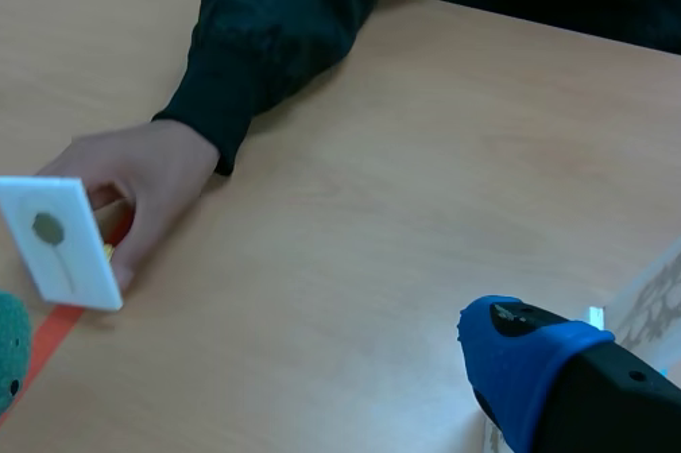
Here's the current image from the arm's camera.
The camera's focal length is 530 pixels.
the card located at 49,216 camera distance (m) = 0.30
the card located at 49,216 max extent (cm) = 9
